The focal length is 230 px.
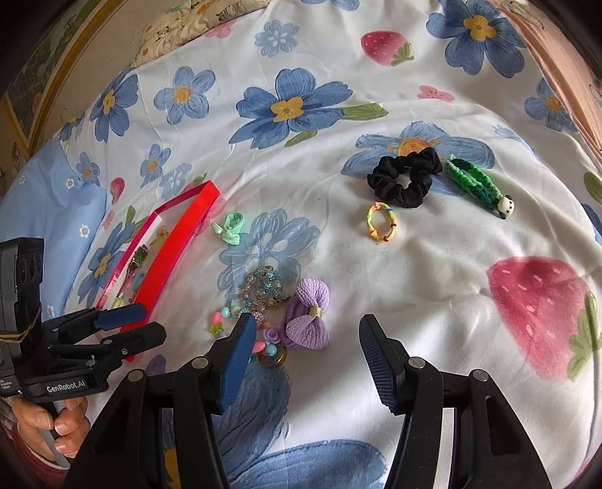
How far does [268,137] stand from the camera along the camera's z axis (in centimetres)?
40.4

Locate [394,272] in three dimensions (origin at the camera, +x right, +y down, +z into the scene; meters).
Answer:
(0.064, 0.010, 0.158)

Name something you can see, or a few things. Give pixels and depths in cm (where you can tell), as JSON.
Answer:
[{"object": "multicoloured ring", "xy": [382, 222]}, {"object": "light blue pillow", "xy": [49, 203]}, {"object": "floral bedsheet", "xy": [432, 271], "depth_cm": 14.4}, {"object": "green braided clip", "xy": [478, 184], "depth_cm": 16.1}, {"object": "black scrunchie", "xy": [405, 176], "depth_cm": 19.5}, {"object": "purple bow", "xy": [307, 316], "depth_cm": 15.0}]

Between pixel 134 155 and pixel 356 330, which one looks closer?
pixel 356 330

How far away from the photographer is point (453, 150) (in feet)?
0.662

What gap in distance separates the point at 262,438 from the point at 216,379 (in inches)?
2.86

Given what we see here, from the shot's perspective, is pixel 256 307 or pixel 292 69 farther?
pixel 292 69

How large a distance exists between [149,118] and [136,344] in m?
0.641

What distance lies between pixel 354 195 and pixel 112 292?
1.470 ft

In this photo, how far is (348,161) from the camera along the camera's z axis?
0.257m

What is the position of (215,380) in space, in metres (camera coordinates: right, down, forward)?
(-0.031, 0.043, 0.069)

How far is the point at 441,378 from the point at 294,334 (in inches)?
3.88

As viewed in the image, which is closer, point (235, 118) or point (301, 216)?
point (301, 216)

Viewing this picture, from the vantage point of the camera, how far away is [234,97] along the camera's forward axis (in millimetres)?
443

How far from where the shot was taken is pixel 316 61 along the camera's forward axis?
386mm

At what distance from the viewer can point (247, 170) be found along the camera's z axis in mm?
328

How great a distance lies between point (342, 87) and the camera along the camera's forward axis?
1.281ft

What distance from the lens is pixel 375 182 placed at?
194 mm
